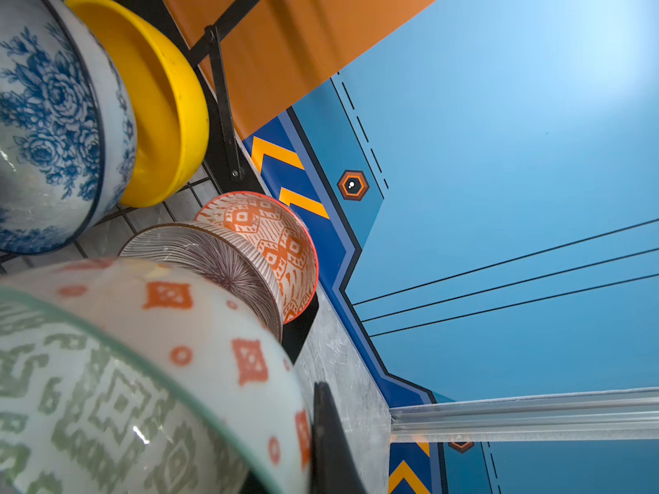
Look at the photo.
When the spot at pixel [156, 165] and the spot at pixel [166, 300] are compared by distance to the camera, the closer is the spot at pixel [166, 300].
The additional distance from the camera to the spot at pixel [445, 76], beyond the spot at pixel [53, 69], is 20.2 cm.
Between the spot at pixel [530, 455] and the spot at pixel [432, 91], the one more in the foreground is the spot at pixel [432, 91].
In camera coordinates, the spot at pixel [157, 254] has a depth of 17.7 cm.
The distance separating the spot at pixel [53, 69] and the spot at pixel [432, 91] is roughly 35.4 cm.
